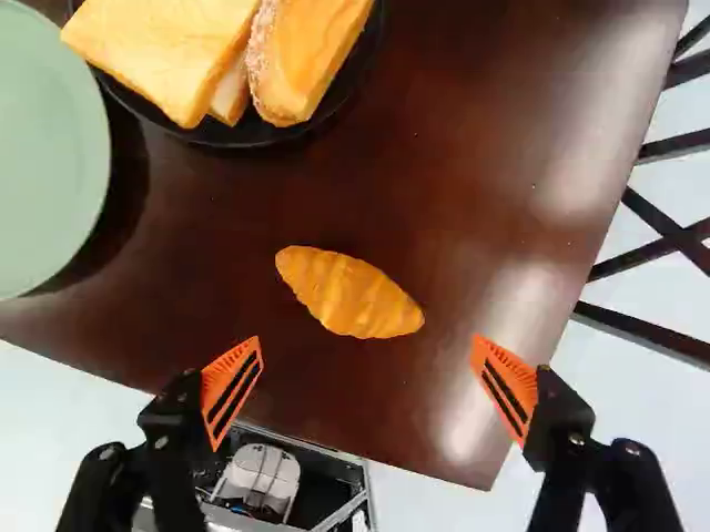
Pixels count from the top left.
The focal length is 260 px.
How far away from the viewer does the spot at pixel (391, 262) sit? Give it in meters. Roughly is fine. 0.26
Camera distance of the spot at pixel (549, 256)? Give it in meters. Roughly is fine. 0.27
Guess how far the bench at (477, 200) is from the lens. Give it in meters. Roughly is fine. 0.26
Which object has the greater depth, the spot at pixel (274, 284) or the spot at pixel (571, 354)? spot at pixel (571, 354)
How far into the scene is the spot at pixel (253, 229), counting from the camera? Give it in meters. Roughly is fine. 0.24
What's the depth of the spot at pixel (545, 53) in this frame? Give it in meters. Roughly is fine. 0.25
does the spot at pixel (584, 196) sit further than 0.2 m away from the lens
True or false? True.
